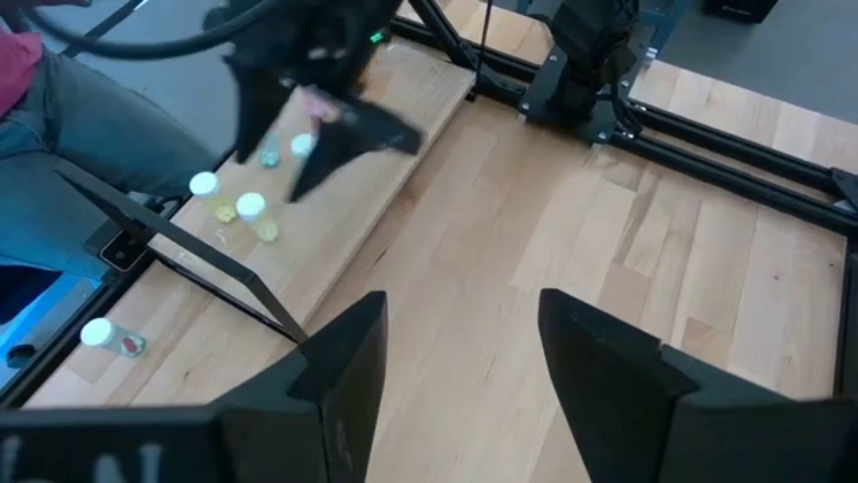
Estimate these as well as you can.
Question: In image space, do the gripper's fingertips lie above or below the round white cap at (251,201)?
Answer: below

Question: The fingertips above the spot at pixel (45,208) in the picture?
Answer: no

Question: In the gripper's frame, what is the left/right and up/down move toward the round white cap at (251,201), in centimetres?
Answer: left by 18.0 centimetres and down by 5.6 centimetres

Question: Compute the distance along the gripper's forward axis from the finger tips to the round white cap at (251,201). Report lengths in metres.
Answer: 0.305 metres

